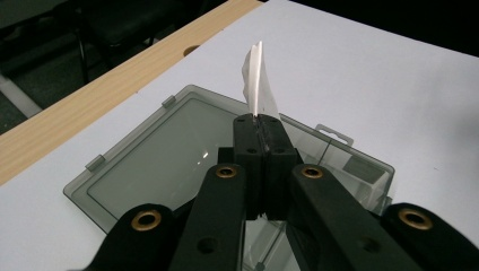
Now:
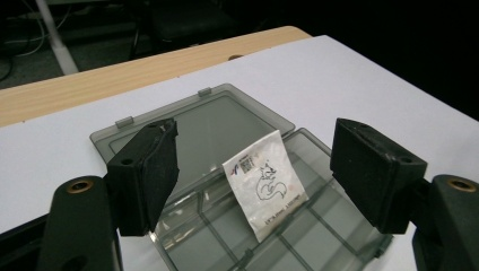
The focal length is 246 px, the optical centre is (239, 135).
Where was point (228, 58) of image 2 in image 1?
[183, 53]
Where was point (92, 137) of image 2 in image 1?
[65, 191]
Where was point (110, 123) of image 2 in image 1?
[80, 169]
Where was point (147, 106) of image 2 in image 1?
[114, 136]
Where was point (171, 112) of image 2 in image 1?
[141, 135]
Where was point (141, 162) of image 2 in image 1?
on the gripper
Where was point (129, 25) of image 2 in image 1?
[70, 36]
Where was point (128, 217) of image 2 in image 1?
on the gripper
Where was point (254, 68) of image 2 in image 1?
[213, 57]
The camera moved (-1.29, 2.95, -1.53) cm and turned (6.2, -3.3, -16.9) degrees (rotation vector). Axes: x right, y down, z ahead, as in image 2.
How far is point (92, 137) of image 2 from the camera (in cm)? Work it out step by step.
In image 1: (65, 191)
Lens distortion: small
With the camera's turn undone = (65, 191) rotated by (-6.2, 3.3, 16.9) degrees = (70, 166)
Parallax in y = 166 - 137 = 29 px
Pixels from centre = 166 - 135 = 31 px
Depth = (focal length × move down - pixels from centre × move ahead) / parallax = (246 × 2.95 - 31 × (-1.53)) / 29 = (725.7 - (-47.43)) / 29 = 773.13 / 29 = 26.7 cm
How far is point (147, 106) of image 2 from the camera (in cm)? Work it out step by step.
In image 1: (114, 136)
Lens distortion: small
With the camera's turn undone = (114, 136) rotated by (-6.2, 3.3, 16.9) degrees = (132, 129)
Parallax in y = 129 - 106 = 23 px
Pixels from centre = 129 - 135 = -6 px
Depth = (focal length × move down - pixels from centre × move ahead) / parallax = (246 × 2.95 - (-6) × (-1.53)) / 23 = (725.7 - 9.18) / 23 = 716.52 / 23 = 31.2 cm
